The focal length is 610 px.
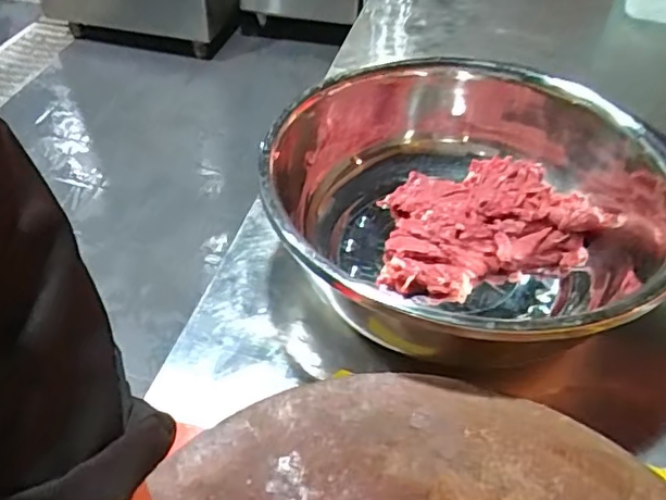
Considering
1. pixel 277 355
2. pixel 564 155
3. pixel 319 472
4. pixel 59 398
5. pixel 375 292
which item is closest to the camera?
pixel 59 398

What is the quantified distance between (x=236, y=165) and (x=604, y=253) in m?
1.434

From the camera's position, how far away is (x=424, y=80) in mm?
707

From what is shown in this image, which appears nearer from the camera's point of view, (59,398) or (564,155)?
(59,398)

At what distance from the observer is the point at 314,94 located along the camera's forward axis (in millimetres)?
634

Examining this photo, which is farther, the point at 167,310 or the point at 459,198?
the point at 167,310

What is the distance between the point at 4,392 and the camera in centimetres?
27.3

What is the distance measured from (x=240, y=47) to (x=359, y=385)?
2291 millimetres

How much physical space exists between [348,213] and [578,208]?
0.796 ft

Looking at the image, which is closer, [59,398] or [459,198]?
[59,398]

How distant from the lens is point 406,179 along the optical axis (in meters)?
0.749

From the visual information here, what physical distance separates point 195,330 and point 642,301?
0.387m

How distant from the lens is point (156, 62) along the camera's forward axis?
2361 mm

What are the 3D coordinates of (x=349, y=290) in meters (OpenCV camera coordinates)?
(0.012, 0.031, 0.463)

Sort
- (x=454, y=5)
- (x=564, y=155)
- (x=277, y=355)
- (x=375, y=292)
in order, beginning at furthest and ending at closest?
(x=454, y=5) > (x=564, y=155) > (x=277, y=355) > (x=375, y=292)

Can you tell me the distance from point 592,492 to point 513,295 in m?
0.251

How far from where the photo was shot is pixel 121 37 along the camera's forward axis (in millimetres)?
2398

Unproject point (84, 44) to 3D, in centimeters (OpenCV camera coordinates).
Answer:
(-101.2, -83.8, 240.9)

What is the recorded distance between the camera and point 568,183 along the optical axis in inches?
28.28

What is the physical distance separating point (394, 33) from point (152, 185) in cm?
120.8

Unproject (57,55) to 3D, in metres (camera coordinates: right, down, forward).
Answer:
(-1.131, -0.795, 2.420)

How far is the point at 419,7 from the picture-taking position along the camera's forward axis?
107.5 cm

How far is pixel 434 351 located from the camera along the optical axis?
53.6cm
